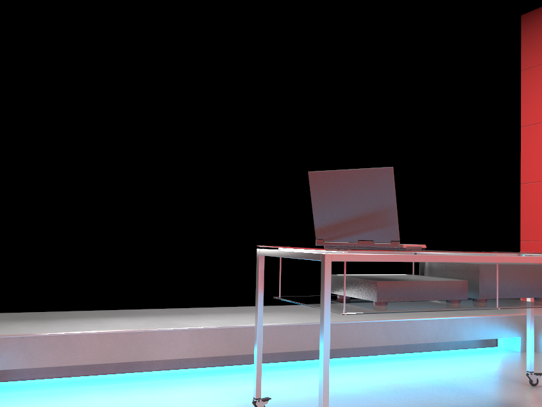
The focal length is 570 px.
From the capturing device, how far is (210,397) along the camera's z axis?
2534 millimetres

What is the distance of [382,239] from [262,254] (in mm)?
505

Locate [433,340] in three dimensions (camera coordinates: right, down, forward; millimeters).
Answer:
(1006, 850, 3542)

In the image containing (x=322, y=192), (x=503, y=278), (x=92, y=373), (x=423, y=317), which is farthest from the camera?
(x=423, y=317)

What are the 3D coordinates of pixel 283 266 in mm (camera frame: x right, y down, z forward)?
(90, 447, 4017)

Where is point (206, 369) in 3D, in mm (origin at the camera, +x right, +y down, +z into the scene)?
(-349, 902, 3074)

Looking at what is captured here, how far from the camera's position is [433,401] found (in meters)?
2.59

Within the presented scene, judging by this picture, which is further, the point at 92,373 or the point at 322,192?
the point at 92,373

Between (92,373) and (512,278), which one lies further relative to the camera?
(92,373)

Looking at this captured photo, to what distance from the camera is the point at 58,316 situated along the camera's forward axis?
3.16 meters

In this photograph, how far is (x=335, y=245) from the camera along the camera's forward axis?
2146 mm

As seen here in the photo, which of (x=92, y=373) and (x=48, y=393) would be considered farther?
(x=92, y=373)

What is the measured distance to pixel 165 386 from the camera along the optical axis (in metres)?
2.70

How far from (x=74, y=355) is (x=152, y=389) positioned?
0.40 meters

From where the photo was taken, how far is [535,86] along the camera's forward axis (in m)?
4.94

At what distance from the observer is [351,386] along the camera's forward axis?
281cm

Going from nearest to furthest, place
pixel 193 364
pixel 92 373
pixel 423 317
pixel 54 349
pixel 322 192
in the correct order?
1. pixel 322 192
2. pixel 54 349
3. pixel 92 373
4. pixel 193 364
5. pixel 423 317

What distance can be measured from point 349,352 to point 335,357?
0.34 ft

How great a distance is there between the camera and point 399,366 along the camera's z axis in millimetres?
3302

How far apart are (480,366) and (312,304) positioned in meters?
1.77

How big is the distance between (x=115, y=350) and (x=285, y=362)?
1.04 meters

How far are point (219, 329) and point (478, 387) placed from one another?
1340 mm

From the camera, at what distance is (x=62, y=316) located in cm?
319
